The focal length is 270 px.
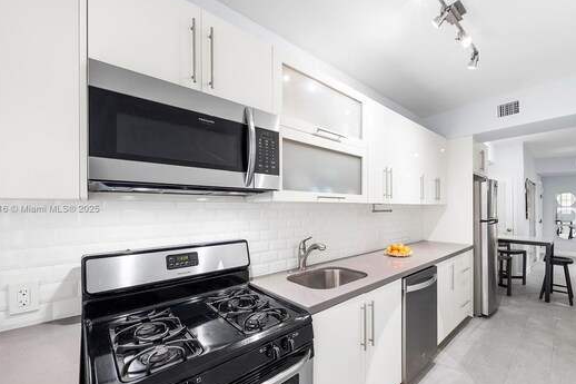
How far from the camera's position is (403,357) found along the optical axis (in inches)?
70.5

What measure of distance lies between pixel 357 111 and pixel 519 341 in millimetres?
2861

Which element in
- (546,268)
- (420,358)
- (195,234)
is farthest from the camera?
(546,268)

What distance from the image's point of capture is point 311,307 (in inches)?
49.3

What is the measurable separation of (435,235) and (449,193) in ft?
1.97

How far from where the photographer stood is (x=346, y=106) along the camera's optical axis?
2.03 metres

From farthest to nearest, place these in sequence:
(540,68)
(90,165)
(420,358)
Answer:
(540,68)
(420,358)
(90,165)

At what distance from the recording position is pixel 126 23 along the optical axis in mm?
1165

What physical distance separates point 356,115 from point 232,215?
48.0 inches

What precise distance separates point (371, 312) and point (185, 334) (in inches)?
41.9

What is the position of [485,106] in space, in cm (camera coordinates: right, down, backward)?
(239, -102, -310)

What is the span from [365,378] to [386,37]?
2.38m

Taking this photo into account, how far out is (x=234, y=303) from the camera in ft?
4.37

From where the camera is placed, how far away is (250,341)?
0.97 metres

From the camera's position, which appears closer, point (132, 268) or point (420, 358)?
point (132, 268)

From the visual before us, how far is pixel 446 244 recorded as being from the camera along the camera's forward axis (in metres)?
3.18

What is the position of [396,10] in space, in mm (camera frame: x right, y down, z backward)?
(726, -1186, -1800)

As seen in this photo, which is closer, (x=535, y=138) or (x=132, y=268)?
(x=132, y=268)

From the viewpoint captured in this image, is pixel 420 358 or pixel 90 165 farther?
pixel 420 358

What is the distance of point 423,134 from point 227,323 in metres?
2.75

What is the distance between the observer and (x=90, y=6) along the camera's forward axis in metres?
1.09

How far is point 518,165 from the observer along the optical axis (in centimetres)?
506

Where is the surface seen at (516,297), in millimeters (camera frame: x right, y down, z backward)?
(3505, 1621, -3710)
